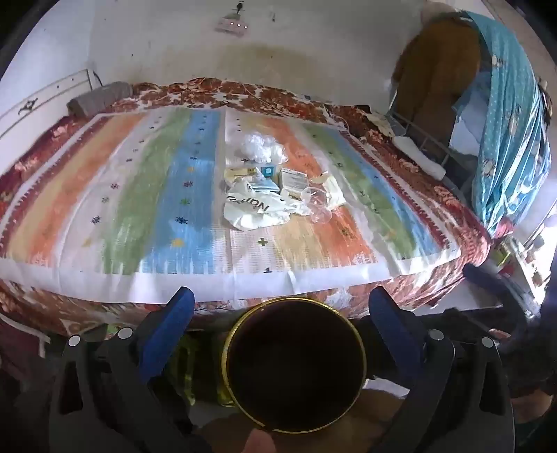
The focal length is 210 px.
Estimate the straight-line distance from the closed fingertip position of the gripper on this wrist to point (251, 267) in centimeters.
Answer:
21.4

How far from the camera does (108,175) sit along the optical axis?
396 millimetres

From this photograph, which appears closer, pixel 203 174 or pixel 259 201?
pixel 259 201

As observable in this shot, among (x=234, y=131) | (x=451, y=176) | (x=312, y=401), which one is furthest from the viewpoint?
(x=451, y=176)

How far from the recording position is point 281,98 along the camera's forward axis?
3.531 feet

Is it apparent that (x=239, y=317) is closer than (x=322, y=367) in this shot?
Yes

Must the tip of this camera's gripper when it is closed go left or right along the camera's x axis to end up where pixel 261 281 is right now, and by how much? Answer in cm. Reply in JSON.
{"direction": "left", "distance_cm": 3.1}

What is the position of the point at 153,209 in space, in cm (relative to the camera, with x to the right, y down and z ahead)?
(-24.9, -4.1, 36.2)

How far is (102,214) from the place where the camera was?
0.313m

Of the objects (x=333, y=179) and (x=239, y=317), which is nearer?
(x=239, y=317)

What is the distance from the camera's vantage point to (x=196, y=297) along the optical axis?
29.9cm

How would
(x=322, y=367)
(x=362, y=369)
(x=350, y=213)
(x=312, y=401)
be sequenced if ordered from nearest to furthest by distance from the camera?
1. (x=362, y=369)
2. (x=312, y=401)
3. (x=322, y=367)
4. (x=350, y=213)

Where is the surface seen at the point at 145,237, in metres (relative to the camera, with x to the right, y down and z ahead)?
(-0.233, 0.012, 0.313)

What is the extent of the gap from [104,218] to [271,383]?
518 millimetres

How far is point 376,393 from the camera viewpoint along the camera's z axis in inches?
12.53

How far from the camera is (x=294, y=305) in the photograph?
371mm

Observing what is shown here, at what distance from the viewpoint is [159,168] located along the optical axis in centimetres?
45.7

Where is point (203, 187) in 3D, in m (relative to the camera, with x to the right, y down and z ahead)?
(-0.172, -0.094, 0.443)

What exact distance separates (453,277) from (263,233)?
64.9cm

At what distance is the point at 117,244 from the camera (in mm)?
287

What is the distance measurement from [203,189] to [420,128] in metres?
1.343

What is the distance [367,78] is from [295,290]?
1484mm

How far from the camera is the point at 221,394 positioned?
0.556 meters

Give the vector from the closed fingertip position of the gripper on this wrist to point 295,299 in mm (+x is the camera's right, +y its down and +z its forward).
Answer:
(25, 85, 228)

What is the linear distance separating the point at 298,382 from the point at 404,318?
1.616ft

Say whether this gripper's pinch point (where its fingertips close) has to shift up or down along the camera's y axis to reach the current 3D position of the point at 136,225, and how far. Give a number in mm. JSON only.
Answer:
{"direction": "up", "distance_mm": 44}

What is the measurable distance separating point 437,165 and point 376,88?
2.348ft
